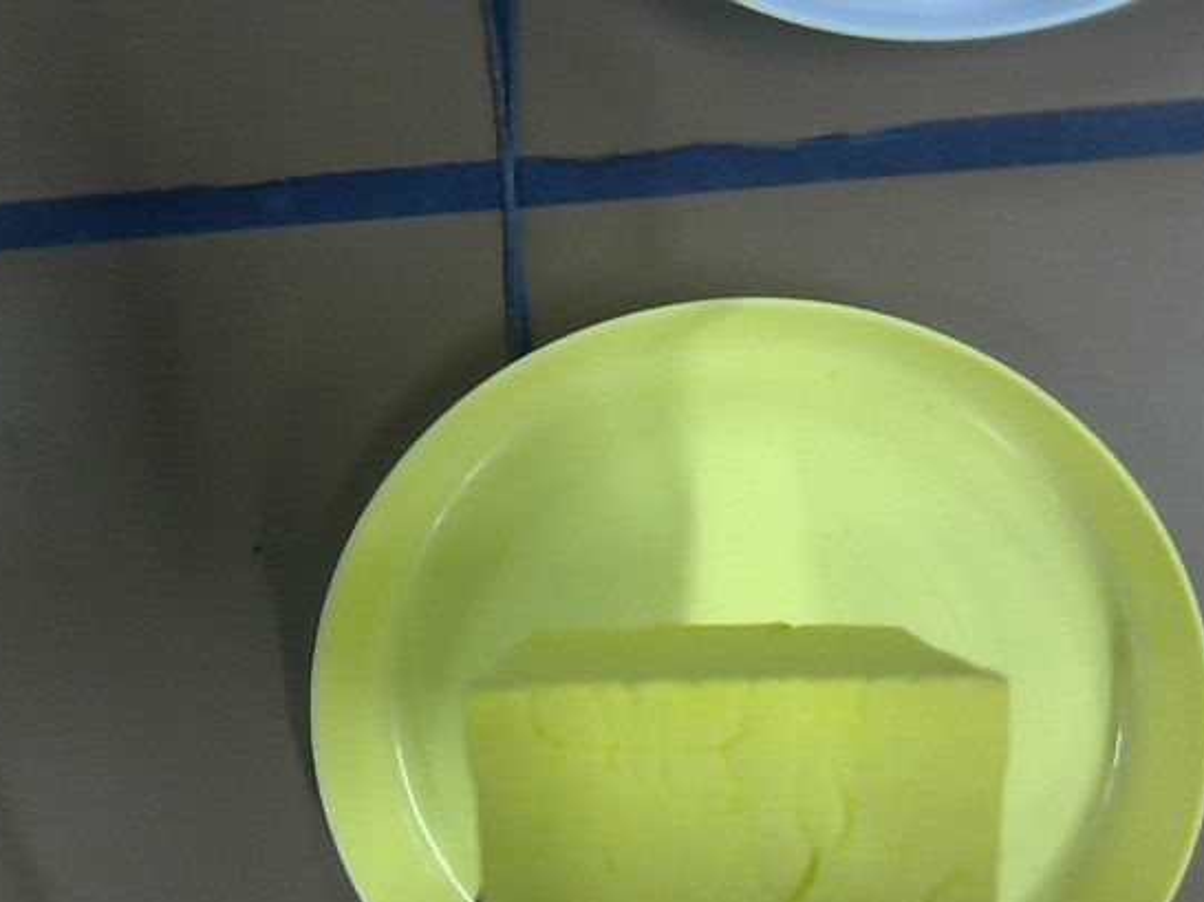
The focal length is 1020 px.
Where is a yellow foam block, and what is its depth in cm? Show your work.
Location: (737, 847)
Endpoints: (481, 842), (997, 842)
Size in the image = 997 − 481 = 516 px
Physical size ≈ 5.8 cm
Depth = focal length × physical size / size in the image = 1020 × 5.8 / 516 = 11.5 cm
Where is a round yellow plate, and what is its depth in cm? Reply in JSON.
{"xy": [596, 488], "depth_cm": 22.4}
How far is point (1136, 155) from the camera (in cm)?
20.3
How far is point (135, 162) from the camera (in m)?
0.22
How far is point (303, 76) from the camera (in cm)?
21.5
